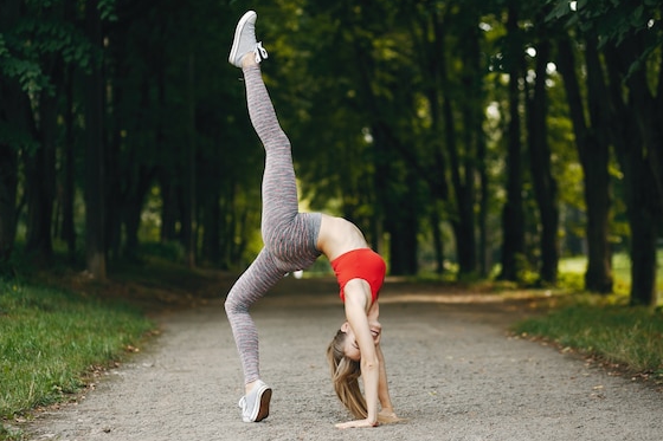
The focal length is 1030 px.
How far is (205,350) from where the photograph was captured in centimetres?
1188

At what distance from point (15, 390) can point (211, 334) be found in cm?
673

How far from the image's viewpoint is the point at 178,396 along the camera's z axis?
8.19 metres

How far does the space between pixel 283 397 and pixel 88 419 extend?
1.70m

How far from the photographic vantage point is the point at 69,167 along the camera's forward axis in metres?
22.2

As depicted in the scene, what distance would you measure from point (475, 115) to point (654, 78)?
11.3m

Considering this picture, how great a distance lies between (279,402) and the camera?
785 cm

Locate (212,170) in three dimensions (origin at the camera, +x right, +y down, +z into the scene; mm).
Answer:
(-4653, -1945, 40104)

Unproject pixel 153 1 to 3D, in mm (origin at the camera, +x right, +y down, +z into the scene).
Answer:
(-3576, -4396, 20592)

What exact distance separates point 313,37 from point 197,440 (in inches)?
1035

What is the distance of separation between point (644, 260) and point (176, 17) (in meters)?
11.9

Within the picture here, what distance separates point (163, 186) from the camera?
36635 mm

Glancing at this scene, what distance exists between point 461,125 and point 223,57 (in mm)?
8562

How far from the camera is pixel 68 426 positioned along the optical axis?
666cm

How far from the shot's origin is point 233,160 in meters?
40.9

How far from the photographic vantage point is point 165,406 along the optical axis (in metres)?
7.65

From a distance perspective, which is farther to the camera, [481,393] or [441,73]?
[441,73]

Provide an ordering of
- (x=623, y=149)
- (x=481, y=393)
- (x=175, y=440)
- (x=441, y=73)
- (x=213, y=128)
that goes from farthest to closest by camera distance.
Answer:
(x=213, y=128) > (x=441, y=73) > (x=623, y=149) > (x=481, y=393) > (x=175, y=440)

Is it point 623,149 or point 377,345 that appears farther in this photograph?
point 623,149

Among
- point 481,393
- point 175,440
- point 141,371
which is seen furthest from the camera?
point 141,371

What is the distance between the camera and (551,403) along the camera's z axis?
298 inches

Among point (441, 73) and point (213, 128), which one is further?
point (213, 128)

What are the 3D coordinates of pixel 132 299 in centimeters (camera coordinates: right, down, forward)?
(-383, 152, 1970)
